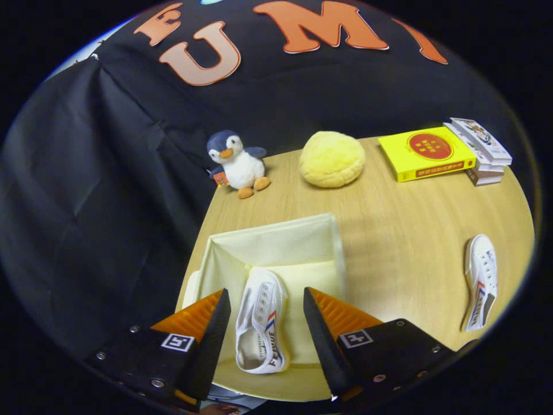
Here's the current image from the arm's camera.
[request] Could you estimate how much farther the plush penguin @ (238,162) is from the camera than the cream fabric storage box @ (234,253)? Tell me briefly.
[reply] Approximately 19 cm.
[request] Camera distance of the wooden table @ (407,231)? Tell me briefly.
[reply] 32 cm or so.
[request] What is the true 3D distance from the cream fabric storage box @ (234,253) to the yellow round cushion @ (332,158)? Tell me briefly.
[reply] It comes to 30 cm.
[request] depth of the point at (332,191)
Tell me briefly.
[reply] 46 cm.
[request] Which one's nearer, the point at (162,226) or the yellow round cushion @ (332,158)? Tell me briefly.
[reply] Should be the yellow round cushion @ (332,158).
